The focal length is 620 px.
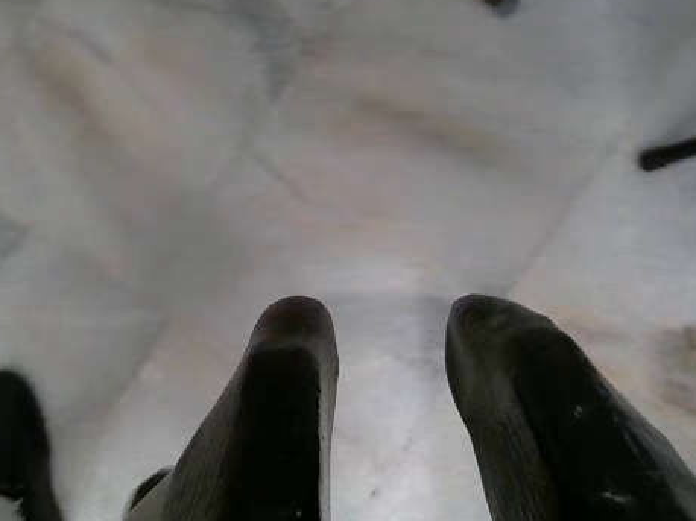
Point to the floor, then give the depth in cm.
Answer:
(295, 97), 67.7 cm

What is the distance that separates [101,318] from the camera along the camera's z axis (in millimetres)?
641

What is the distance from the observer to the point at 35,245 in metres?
0.646

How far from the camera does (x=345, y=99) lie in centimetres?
68.0

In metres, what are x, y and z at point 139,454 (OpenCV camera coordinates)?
(-0.219, 0.204, 0.630)

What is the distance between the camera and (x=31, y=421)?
0.617 metres

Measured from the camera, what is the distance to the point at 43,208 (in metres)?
0.650

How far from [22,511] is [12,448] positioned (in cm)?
6.1

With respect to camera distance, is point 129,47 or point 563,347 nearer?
point 563,347

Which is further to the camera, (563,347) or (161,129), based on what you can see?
(161,129)

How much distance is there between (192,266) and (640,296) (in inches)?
19.33

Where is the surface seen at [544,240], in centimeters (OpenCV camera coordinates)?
(21.5, -2.1, 68.2)

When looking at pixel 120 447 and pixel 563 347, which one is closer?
pixel 563 347

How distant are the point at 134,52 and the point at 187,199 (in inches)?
6.97

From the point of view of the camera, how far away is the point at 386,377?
0.654 metres

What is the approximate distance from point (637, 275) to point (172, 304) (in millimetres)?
509

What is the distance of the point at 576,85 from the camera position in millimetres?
711

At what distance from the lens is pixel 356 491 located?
64.1 cm
